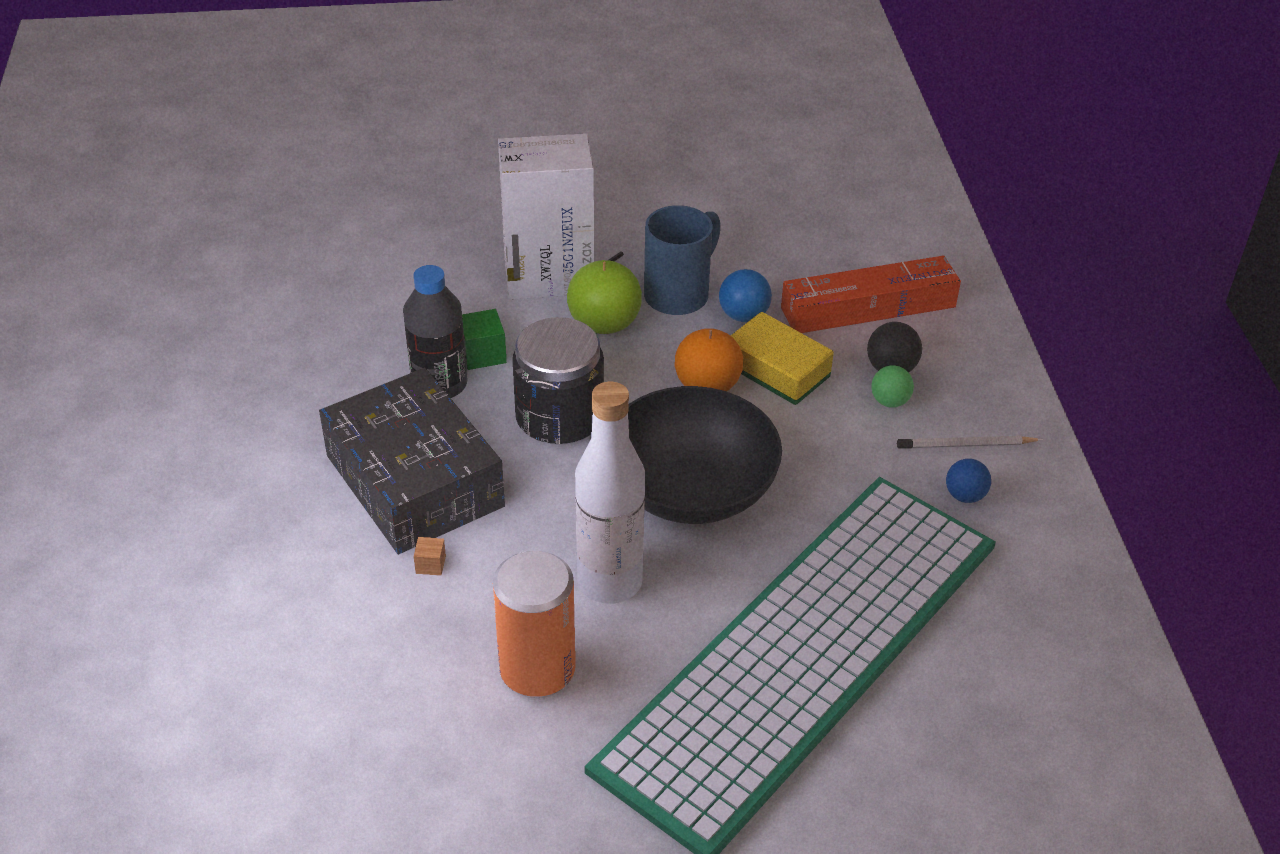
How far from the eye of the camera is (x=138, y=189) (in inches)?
73.60

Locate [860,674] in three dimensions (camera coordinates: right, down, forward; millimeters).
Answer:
(190, 213, 1357)

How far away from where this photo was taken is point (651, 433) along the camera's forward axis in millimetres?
1558

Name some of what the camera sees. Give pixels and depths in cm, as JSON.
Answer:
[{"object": "keyboard", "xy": [788, 668], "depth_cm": 135.7}, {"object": "box", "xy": [870, 294], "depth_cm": 168.9}]

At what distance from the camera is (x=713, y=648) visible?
1.375 meters

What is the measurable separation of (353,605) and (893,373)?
22.93 inches

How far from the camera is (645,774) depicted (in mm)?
1280

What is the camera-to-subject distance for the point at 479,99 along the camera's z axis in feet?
6.627

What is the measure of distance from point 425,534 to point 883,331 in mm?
515

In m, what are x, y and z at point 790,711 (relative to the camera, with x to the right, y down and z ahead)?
(0.126, 0.239, 1.325)

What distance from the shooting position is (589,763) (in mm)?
1289

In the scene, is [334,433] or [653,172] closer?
[334,433]

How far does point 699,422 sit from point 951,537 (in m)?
0.272

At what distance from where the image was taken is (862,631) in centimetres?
138.7

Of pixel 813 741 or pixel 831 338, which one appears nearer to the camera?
pixel 813 741

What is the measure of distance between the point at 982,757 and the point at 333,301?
85.1 cm

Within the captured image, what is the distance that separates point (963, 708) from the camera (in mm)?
1351

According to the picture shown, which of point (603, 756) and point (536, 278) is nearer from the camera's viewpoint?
point (603, 756)
